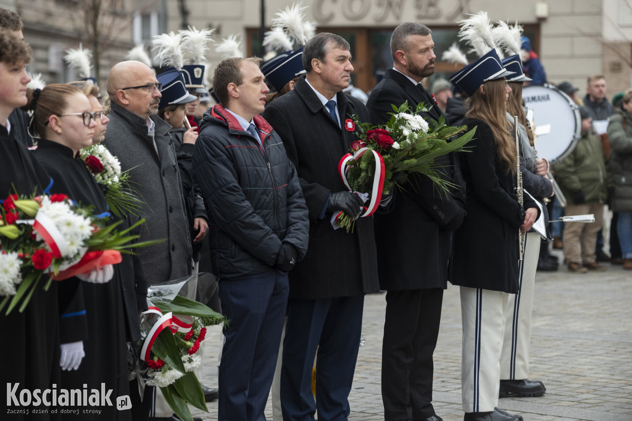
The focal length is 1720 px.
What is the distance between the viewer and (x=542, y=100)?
65.8 ft

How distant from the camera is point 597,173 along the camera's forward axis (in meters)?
23.8

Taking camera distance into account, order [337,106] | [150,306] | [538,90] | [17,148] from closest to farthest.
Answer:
[17,148]
[150,306]
[337,106]
[538,90]

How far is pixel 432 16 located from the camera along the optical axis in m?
46.2

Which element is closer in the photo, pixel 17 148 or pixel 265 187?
pixel 17 148

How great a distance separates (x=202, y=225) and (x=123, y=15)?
124 feet

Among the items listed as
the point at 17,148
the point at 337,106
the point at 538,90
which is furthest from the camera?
the point at 538,90

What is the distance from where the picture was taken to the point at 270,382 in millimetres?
9541

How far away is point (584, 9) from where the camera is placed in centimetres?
4464

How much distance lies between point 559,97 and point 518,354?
846cm

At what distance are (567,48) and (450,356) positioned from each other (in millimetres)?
31748

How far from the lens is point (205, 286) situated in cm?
944

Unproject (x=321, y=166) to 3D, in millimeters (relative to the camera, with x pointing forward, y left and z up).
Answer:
(9885, -30, 256)

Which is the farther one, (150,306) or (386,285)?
(386,285)

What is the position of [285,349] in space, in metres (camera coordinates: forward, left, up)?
(9.97, 0.18, -0.81)

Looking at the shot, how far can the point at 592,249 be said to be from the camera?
24119 millimetres

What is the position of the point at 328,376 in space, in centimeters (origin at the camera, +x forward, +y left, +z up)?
(1005, -7, -97)

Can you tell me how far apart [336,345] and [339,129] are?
1.28m

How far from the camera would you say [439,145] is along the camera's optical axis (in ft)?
31.5

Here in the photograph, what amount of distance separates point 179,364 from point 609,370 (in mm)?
5608

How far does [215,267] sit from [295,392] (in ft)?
3.48

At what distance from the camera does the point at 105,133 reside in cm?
968

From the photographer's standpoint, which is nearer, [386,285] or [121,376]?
[121,376]
